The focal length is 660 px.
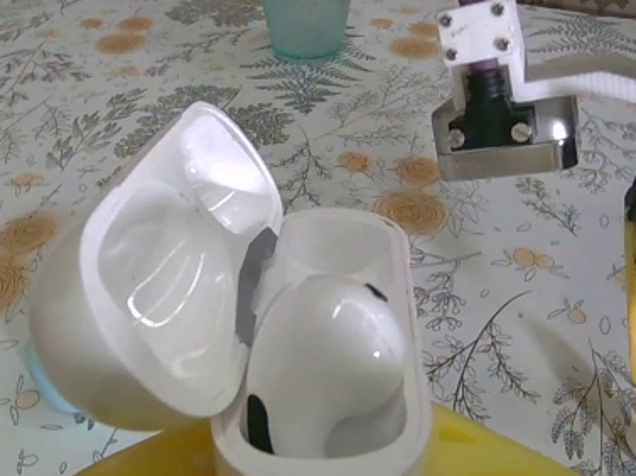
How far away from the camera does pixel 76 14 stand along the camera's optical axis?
0.578 meters

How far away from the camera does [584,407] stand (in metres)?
0.263

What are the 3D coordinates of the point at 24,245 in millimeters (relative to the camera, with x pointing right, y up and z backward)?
(-151, -4, -335)

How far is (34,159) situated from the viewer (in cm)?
39.7

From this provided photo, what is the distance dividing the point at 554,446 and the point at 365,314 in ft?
0.681

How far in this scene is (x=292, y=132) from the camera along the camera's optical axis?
42.2 cm

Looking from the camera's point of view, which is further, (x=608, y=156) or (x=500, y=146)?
(x=608, y=156)

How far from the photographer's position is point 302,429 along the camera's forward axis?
2.83 inches

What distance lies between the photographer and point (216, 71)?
1.605 ft

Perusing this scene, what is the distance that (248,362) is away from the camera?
0.074 m

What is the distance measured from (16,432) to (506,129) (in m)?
0.210

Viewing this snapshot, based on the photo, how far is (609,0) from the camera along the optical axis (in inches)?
24.58

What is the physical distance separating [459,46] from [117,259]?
141mm

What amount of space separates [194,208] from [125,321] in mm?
23

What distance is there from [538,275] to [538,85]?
0.534ft

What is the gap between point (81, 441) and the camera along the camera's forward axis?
0.818 feet

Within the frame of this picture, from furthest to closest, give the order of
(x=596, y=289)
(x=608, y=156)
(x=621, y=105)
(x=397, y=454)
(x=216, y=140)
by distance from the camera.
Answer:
(x=621, y=105)
(x=608, y=156)
(x=596, y=289)
(x=216, y=140)
(x=397, y=454)

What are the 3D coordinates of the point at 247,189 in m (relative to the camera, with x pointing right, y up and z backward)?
(-0.010, 0.007, -0.092)

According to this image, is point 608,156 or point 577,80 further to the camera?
point 608,156

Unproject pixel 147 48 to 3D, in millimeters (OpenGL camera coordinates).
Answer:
(-137, 153, -521)

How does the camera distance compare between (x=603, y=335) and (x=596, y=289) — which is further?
(x=596, y=289)

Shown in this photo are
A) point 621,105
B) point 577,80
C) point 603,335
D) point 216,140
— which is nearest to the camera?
point 216,140

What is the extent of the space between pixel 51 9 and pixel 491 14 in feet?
1.711
